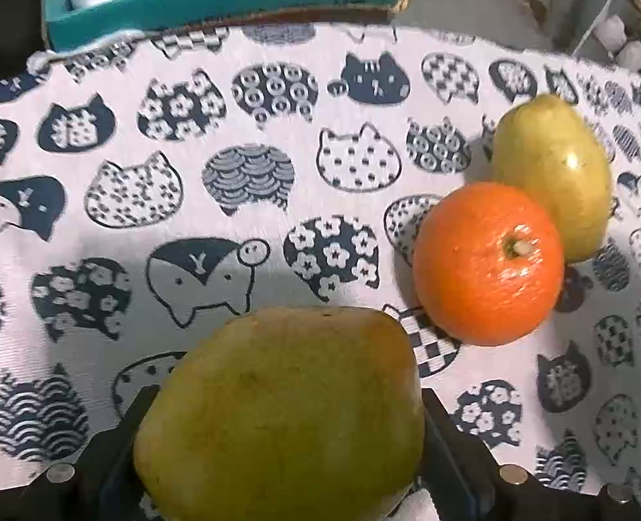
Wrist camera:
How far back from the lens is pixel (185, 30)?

~29.0 cm

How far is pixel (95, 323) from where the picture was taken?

~12.9 cm

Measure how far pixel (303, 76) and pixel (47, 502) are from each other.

~19.8 cm

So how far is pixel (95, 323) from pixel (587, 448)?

~23.2 cm

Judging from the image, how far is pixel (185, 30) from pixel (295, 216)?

~23.9 cm

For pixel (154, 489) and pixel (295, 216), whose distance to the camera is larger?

pixel (295, 216)

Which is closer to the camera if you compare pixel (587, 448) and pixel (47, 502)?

pixel (47, 502)

